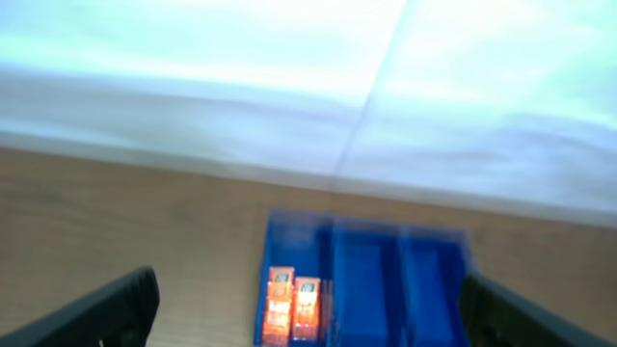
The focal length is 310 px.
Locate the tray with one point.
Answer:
(333,280)

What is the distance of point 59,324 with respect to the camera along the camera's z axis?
0.07m

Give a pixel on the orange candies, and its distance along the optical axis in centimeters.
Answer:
(306, 309), 42.5 centimeters

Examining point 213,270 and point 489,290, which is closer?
point 489,290

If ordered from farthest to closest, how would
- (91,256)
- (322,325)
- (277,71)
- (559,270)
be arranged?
1. (559,270)
2. (91,256)
3. (322,325)
4. (277,71)

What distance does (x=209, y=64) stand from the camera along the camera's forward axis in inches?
14.61

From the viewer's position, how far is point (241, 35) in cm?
33.8

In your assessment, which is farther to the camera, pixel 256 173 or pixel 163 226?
pixel 256 173

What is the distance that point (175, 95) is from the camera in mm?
414

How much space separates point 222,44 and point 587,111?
1.510 ft

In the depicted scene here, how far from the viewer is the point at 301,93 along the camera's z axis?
0.40 metres

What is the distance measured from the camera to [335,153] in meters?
0.49

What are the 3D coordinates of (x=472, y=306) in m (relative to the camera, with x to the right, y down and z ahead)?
(0.046, 0.036, 0.083)

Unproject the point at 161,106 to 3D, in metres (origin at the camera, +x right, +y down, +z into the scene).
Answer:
(-0.194, -0.094, 0.431)

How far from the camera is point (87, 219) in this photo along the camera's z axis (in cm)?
46.4

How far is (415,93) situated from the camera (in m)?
0.39

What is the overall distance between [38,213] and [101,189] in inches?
3.40

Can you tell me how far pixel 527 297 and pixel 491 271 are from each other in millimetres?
67

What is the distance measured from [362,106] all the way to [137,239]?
375 mm
